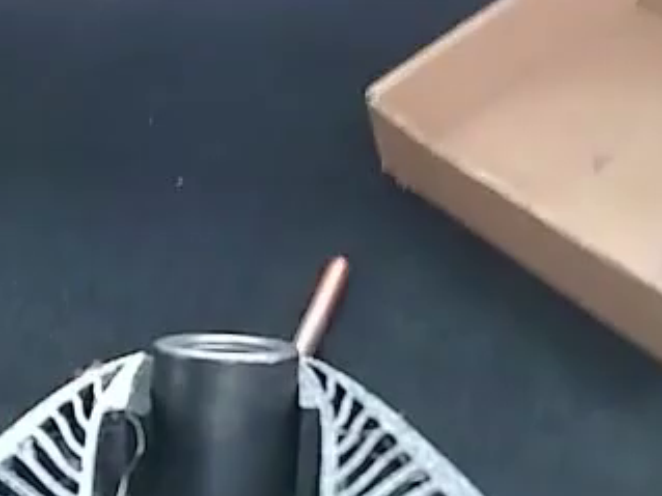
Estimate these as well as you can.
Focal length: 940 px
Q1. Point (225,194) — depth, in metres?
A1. I'd estimate 0.438 metres.

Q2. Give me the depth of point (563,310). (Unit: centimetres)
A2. Depth: 35.2 centimetres.

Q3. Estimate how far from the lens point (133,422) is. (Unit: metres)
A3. Its depth is about 0.119 metres.

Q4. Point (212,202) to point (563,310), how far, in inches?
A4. ~6.6 inches

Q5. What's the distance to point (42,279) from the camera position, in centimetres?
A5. Estimated at 42.6 centimetres.

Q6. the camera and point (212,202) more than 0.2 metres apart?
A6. yes

